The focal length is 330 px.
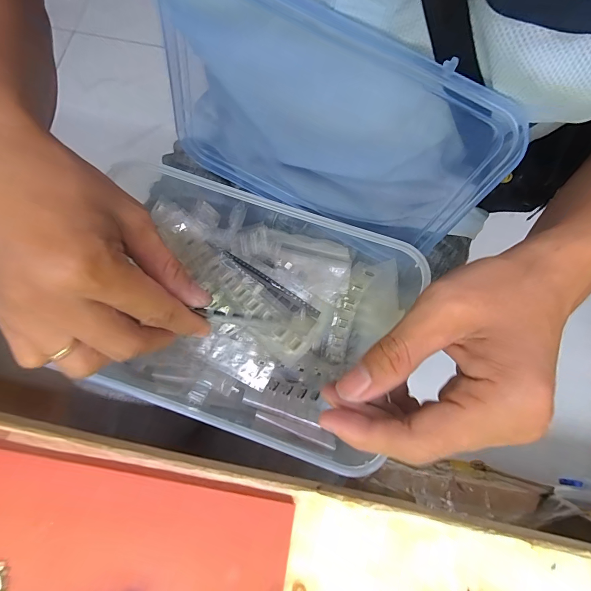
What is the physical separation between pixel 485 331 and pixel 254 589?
0.518 ft

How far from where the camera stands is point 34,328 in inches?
6.33

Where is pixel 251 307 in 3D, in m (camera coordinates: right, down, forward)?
(-0.035, 0.009, 0.259)

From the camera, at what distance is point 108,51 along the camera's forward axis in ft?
3.424

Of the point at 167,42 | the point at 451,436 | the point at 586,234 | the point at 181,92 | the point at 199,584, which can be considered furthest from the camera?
the point at 181,92

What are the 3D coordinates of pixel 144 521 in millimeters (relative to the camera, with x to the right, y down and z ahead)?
(-74, 110, 162)

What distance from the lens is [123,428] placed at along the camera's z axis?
0.899 ft

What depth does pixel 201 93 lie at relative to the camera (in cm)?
27.7

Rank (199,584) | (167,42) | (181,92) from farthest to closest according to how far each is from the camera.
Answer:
1. (181,92)
2. (167,42)
3. (199,584)

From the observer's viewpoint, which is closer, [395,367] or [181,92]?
[395,367]

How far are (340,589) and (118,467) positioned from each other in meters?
0.126

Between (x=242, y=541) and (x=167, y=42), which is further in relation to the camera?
(x=167, y=42)

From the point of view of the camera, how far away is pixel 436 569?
0.165 metres

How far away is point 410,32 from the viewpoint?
0.193m

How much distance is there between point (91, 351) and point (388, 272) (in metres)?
0.207

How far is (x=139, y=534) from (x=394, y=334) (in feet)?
0.510

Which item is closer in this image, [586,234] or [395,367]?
[395,367]

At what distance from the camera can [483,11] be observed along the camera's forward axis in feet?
0.517

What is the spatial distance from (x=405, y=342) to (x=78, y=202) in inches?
6.25

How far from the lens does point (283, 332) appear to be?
24.6cm

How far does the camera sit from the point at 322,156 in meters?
0.281

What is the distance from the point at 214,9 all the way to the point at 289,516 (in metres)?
0.309

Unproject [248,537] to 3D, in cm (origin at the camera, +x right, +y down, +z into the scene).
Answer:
(-2.3, 11.7, 16.1)
